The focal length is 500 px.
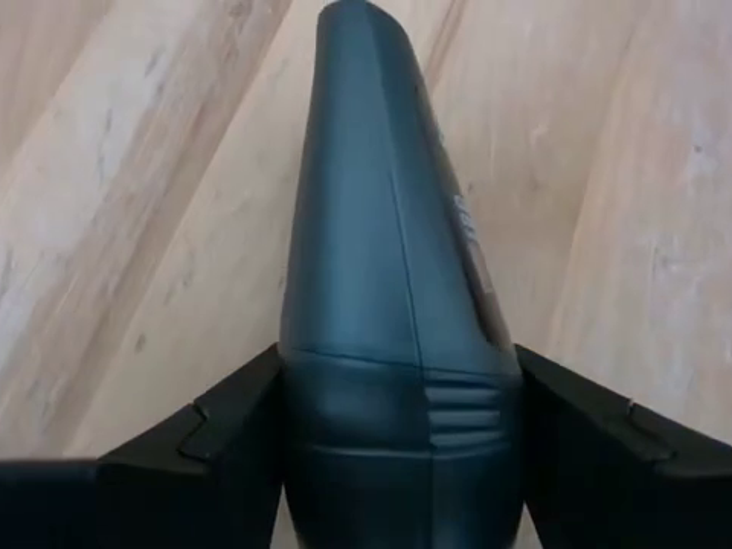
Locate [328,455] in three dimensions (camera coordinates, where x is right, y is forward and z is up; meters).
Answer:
(-0.006, 0.076, -0.028)

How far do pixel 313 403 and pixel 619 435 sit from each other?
4.3 cm

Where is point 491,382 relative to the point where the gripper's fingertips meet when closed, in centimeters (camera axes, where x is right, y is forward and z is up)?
(1.4, -3.1, 0.3)

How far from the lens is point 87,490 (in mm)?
34

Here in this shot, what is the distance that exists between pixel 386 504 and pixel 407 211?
0.046 meters

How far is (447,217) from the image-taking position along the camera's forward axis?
0.284ft

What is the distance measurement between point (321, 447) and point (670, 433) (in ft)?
0.159

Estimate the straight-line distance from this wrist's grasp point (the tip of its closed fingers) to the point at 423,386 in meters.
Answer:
0.035

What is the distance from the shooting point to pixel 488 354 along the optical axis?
0.079 meters

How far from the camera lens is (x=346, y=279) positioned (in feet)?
0.266

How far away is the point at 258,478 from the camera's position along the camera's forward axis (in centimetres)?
7.5

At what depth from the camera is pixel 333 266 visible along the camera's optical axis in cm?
8.3

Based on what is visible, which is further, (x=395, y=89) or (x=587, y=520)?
(x=395, y=89)

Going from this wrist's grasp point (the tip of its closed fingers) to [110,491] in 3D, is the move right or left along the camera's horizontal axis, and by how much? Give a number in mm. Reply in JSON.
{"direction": "left", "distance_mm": 25}

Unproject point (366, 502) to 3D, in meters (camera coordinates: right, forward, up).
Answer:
(0.000, 0.074, -0.034)

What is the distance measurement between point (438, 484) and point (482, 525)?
1.1cm

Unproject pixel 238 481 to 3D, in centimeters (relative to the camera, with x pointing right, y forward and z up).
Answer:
(-1.7, 6.5, -2.8)

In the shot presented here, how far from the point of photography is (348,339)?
0.255 feet

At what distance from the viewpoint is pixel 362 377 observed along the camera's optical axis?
2.99 inches

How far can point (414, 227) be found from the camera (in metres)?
0.083

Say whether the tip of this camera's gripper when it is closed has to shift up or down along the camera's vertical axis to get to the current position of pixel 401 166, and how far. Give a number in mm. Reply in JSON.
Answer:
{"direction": "up", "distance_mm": 38}
